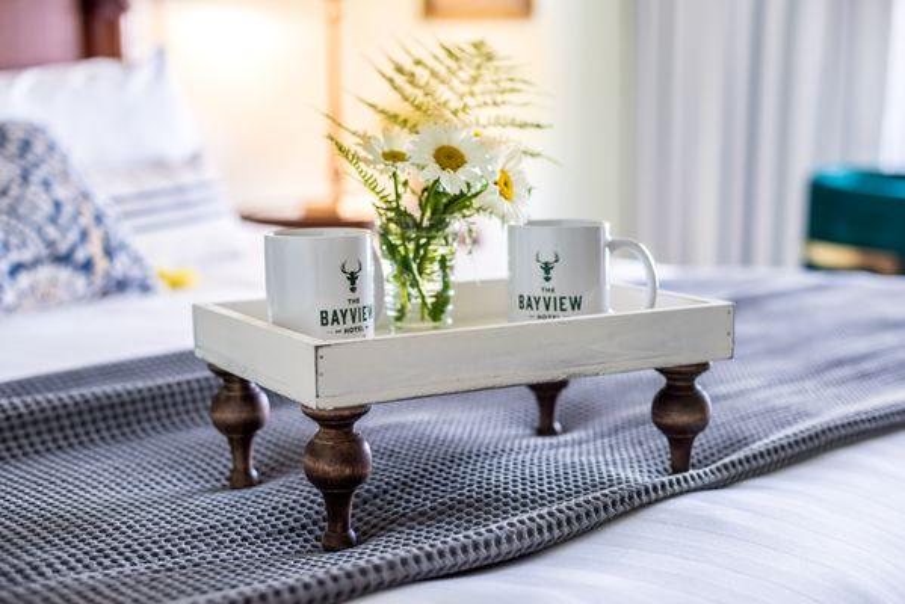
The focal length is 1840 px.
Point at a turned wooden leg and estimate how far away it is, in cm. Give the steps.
Location: (337, 470)
Endpoints: (336, 409), (339, 548)
Size in pixels = sqrt((339 - 336)**2 + (548 - 409)**2) = 139 px
Physical size ~ 10.2 cm
Depth = focal length * physical size / size in pixels = 1840 * 10.2 / 139 = 135.0 cm
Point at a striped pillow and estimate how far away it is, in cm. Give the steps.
Location: (172, 212)
Endpoints: (89, 172), (240, 248)
Size in pixels = sqrt((240 - 89)**2 + (248 - 172)**2) = 169 px
Physical size ~ 24.1 cm
Depth = focal length * physical size / size in pixels = 1840 * 24.1 / 169 = 262.4 cm
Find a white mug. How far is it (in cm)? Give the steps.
Location: (567, 269)
Endpoints: (509, 274), (653, 261)
Size in pixels = sqrt((653 - 509)**2 + (274 - 261)**2) = 145 px
Physical size ~ 11.9 cm
Depth = focal length * physical size / size in pixels = 1840 * 11.9 / 145 = 151.0 cm
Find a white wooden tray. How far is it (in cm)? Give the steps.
Location: (461, 349)
Endpoints: (203, 358), (728, 335)
Size in pixels = sqrt((728 - 203)**2 + (358 - 335)**2) = 526 px
Physical size ~ 40.8 cm
Depth = focal length * physical size / size in pixels = 1840 * 40.8 / 526 = 142.7 cm
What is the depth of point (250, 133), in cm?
359.7
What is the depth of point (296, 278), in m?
1.421
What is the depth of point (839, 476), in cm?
154.8
